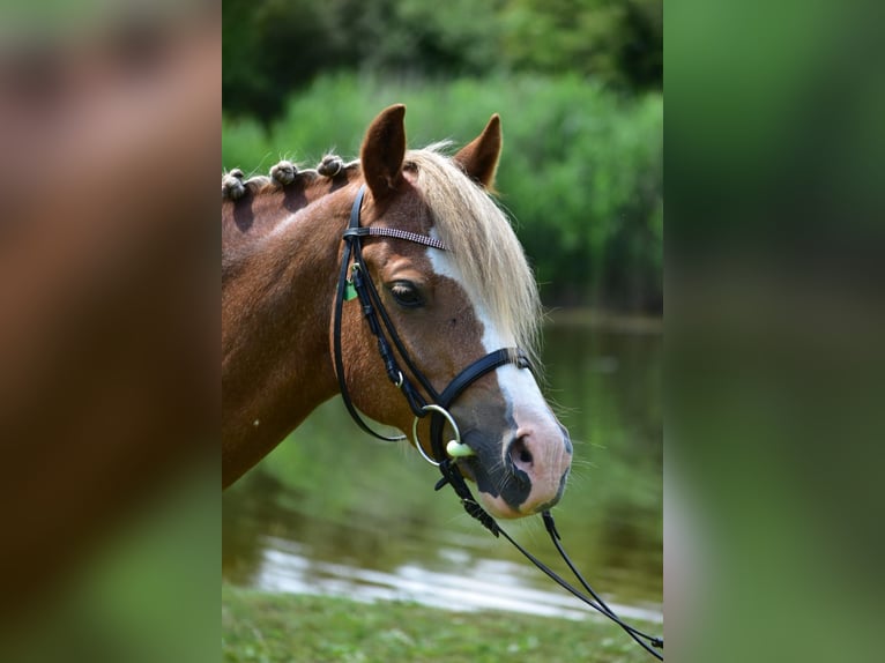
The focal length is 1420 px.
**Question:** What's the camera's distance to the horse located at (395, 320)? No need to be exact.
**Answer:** About 203 centimeters.

